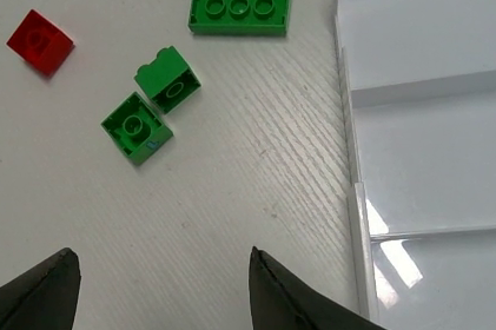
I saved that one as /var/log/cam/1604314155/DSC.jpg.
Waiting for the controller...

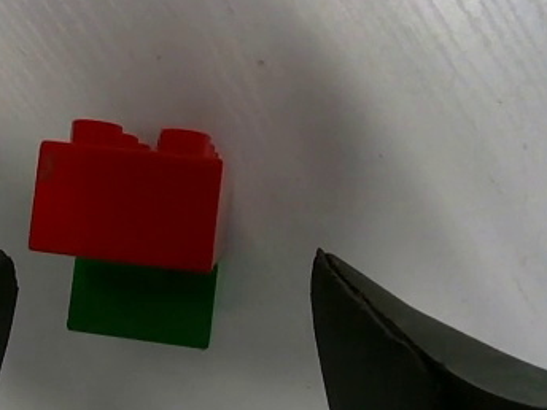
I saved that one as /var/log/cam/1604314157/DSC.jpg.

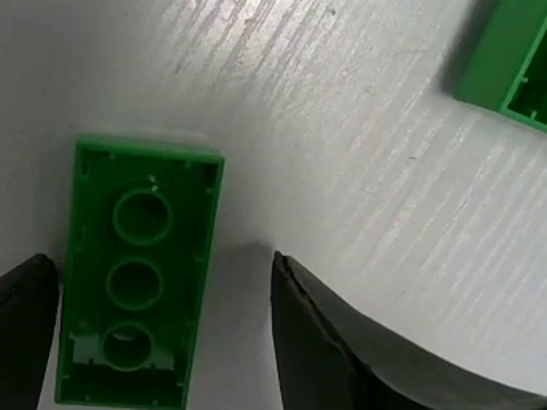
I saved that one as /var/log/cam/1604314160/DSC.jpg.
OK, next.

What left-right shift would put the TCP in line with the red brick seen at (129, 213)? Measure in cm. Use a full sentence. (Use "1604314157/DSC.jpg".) In the left-right direction, the red brick seen at (129, 213) is displaced from the claw by 0.3 centimetres left.
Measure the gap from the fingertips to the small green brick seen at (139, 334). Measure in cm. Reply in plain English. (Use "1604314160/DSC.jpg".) Distance from the fingertips to the small green brick seen at (139, 334): 1.7 centimetres.
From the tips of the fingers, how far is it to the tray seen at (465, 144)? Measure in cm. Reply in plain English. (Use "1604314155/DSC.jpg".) Straight-line range from the fingertips to the tray seen at (465, 144): 20.6 centimetres.
